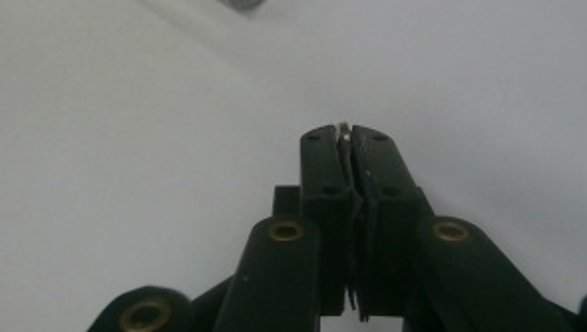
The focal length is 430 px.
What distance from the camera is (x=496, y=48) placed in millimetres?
187

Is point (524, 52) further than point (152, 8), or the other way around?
point (152, 8)

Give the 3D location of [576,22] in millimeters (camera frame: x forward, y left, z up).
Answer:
(187, -126, 64)

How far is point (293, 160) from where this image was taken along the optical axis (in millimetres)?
178

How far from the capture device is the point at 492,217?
15.9 cm

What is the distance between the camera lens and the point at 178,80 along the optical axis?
20.1 centimetres

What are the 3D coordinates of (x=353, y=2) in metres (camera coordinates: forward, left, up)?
(0.207, -0.029, 0.080)

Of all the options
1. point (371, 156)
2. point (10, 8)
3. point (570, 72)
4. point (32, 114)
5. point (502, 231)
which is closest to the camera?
point (371, 156)

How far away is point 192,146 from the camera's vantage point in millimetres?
186

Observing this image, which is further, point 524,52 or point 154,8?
point 154,8

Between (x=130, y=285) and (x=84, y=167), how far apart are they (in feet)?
0.189

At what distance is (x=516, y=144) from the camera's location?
168 mm

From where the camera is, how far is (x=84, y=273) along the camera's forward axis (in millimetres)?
171

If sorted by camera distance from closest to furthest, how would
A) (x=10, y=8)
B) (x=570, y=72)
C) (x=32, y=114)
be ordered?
(x=570, y=72) < (x=32, y=114) < (x=10, y=8)

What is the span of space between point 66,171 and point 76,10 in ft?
0.313

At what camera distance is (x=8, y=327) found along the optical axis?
0.167 meters

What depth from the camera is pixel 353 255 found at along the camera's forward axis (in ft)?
0.278

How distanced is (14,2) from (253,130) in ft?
0.543

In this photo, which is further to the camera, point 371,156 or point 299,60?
point 299,60

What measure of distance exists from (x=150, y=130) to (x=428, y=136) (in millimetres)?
120

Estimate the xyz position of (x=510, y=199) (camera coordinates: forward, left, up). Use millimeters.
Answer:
(160, -81, -13)

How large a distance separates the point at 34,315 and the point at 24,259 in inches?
0.92

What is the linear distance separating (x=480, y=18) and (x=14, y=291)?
0.228 metres
